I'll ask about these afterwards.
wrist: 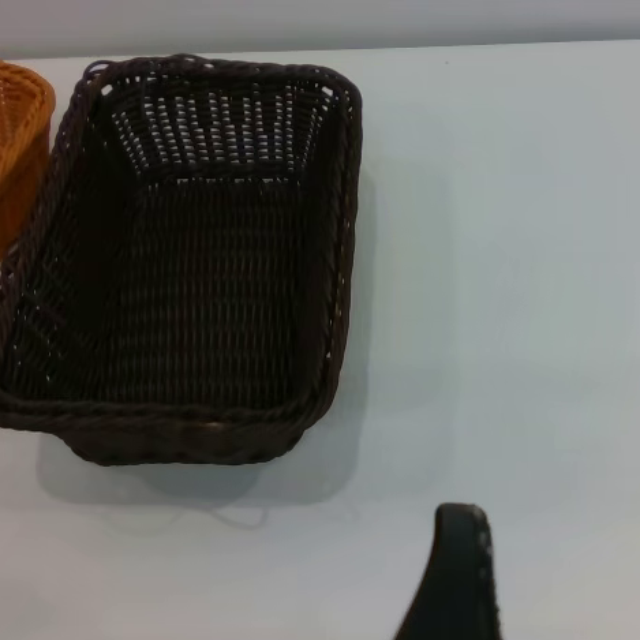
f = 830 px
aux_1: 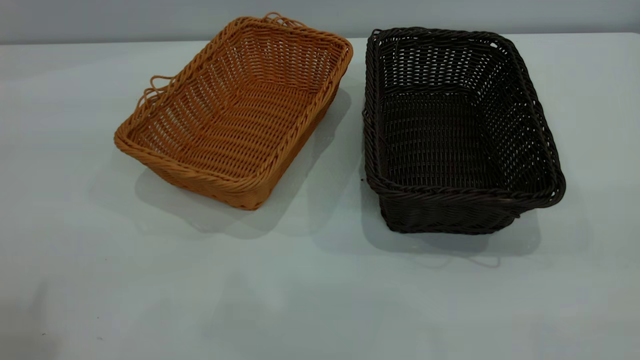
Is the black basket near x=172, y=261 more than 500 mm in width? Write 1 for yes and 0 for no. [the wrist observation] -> 0
